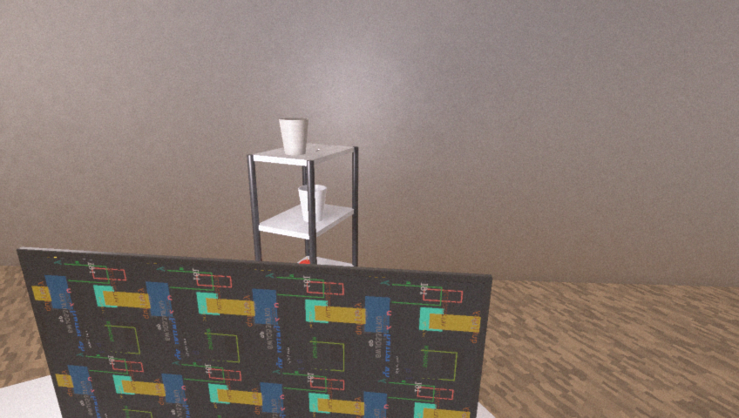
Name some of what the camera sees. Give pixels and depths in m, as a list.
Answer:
- cup (294, 135): 0.964 m

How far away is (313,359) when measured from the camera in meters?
0.53

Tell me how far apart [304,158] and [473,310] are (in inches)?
23.21

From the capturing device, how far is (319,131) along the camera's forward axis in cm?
290.7

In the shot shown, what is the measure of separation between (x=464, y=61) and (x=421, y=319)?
2585 mm

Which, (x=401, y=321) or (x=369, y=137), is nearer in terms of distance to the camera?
(x=401, y=321)

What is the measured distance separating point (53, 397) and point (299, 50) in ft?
7.83

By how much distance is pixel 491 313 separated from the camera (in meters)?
2.74

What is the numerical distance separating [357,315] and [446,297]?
114 mm

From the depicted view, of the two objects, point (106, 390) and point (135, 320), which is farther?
point (106, 390)

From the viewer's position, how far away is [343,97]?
2828 millimetres

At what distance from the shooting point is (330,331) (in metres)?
0.51

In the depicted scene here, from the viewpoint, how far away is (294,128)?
37.70 inches

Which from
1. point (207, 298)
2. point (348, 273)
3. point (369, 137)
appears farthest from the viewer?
point (369, 137)

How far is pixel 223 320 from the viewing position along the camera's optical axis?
20.61 inches

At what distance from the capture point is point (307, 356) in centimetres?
52.7

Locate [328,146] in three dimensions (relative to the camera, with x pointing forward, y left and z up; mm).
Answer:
(1130, 118, 178)

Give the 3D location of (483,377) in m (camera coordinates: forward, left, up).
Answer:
(2.130, -0.612, -0.908)
